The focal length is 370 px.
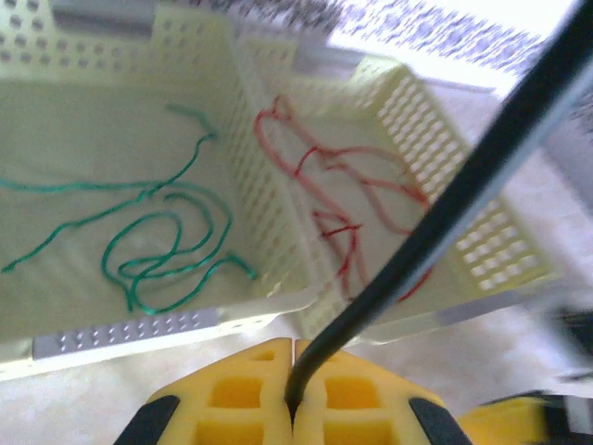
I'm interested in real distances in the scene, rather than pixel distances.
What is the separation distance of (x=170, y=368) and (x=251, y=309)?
0.297 feet

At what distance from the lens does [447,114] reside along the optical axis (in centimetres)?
37.8

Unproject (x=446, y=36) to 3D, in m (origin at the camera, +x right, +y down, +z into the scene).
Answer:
(0.237, -0.288, 0.550)

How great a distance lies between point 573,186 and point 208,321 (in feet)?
2.28

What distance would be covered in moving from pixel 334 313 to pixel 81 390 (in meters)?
0.16

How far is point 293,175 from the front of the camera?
258 millimetres

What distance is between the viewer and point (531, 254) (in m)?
0.31

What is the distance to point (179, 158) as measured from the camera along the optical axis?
335mm

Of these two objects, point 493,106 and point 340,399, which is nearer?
point 340,399

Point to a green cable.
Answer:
[157, 250]

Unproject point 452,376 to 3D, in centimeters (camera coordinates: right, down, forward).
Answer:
(13.8, 12.8, 30.7)

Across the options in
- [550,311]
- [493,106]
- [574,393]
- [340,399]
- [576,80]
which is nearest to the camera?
[576,80]

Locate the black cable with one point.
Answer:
(435, 212)

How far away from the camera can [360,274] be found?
1.084 feet

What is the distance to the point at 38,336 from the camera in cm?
15.4

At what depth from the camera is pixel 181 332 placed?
0.576ft

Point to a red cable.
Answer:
(328, 198)

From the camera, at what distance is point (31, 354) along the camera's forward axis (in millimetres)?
150

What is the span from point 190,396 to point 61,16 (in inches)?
14.04

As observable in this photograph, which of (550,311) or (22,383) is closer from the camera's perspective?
(550,311)
